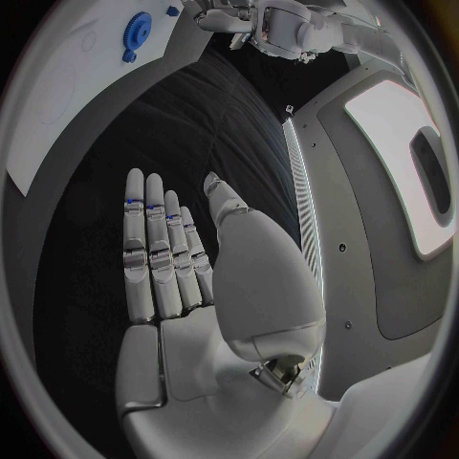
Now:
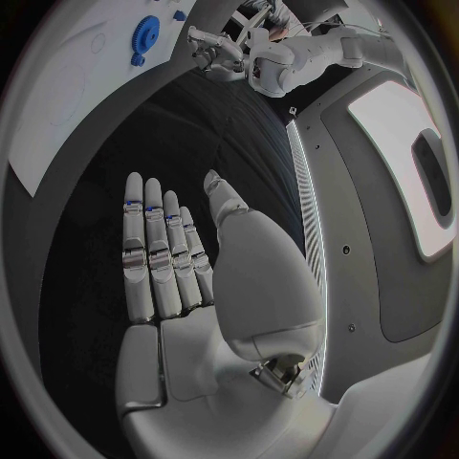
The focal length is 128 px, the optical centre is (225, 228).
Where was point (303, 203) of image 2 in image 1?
[299, 201]
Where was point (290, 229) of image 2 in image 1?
[287, 228]
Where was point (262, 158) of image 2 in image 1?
[258, 156]
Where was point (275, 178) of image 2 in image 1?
[271, 176]
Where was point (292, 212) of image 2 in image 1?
[288, 211]
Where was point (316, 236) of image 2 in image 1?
[313, 234]
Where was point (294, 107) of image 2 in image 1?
[290, 105]
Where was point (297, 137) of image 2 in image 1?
[294, 134]
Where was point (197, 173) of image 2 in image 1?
[192, 173]
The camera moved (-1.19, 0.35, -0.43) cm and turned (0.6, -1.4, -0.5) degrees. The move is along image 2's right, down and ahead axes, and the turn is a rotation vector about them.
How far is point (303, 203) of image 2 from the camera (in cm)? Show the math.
Match in image 1: (299, 201)
Lens distortion: too large to triangulate
Depth by eye ≈ 176.4 cm
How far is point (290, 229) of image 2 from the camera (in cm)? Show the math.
Match in image 1: (287, 228)
Lens distortion: small
With the camera's turn undone = (287, 228) rotated by (-0.6, 1.4, 0.5) degrees = (291, 230)
Disparity in x = 291 − 290 = 1 px, too small to triangulate
Depth by eye ≈ 135.2 cm
